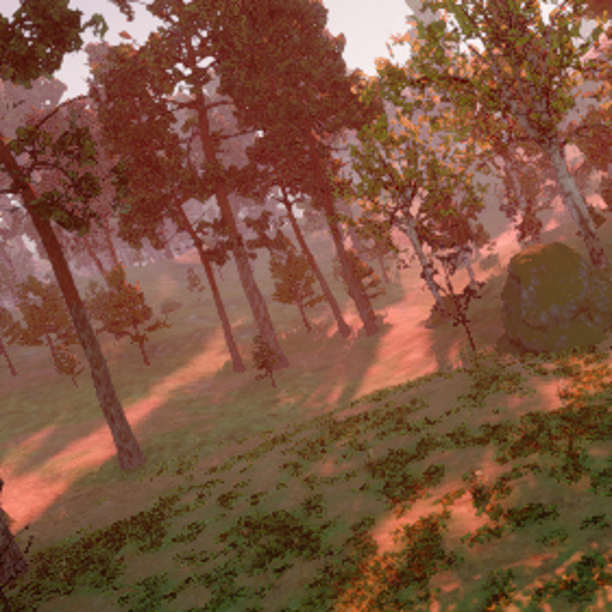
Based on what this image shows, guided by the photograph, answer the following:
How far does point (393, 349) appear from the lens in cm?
4769

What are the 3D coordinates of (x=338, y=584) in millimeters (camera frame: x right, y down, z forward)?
(1025, 7638, 19483)

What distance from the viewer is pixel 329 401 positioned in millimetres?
42705

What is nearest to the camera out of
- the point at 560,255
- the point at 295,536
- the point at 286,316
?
the point at 295,536

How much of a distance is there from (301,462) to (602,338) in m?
15.8

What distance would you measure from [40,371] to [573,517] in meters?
59.3

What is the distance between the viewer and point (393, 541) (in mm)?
20726

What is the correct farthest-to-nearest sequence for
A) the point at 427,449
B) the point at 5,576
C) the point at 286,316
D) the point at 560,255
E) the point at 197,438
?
the point at 286,316 > the point at 197,438 > the point at 560,255 > the point at 5,576 > the point at 427,449

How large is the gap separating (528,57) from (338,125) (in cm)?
1464

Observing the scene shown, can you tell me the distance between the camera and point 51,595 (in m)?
26.5

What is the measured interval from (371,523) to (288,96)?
3481 centimetres

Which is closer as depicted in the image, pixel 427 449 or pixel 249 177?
pixel 427 449

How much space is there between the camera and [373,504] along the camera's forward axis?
2381 cm

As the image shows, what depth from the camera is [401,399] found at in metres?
34.7

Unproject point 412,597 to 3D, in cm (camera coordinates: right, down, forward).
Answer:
(277, 728, 1745)

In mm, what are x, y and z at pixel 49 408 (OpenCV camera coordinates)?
(-18943, 7640, 56646)

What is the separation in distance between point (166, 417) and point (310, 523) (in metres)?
24.4

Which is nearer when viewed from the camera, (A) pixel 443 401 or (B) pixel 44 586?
(B) pixel 44 586

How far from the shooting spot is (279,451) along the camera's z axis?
33.9 meters

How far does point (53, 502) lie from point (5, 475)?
8963 millimetres

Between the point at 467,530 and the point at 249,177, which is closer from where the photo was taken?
the point at 467,530

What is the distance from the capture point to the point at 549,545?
56.7 ft

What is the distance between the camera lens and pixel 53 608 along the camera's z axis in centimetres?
2555
